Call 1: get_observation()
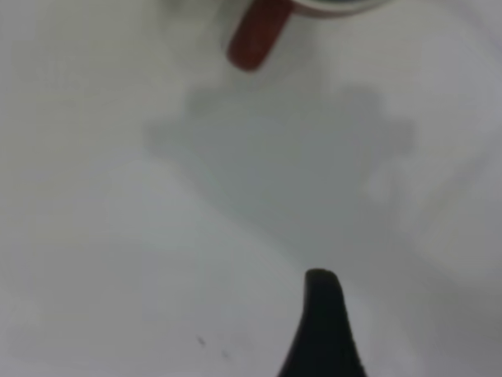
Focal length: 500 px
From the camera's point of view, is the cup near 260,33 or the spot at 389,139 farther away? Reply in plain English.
Probably the spot at 389,139.
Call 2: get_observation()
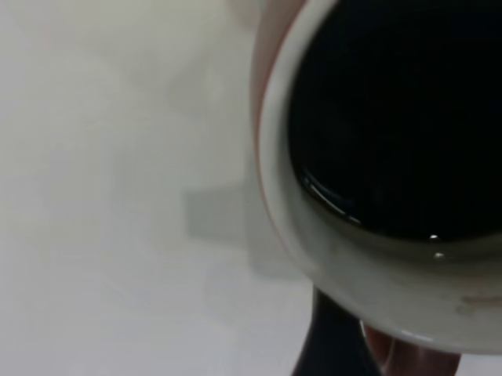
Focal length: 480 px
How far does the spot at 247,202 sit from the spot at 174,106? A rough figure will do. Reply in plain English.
~5 cm
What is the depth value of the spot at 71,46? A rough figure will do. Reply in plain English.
The camera is 17 cm from the spot at 71,46.
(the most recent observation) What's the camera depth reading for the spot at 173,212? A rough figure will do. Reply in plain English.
Roughly 20 cm.
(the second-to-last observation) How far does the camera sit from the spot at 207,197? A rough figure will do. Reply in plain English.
33 cm or so.
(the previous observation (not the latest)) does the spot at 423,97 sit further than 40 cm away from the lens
no
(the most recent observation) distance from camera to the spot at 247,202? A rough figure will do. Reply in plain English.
The spot at 247,202 sits about 19 cm away.
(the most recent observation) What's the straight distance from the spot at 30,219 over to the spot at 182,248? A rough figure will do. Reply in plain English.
That's roughly 7 cm.
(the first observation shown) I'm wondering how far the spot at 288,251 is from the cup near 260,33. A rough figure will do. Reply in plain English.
I get 15 cm.
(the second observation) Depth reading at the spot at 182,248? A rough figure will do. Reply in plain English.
Roughly 20 cm from the viewpoint.
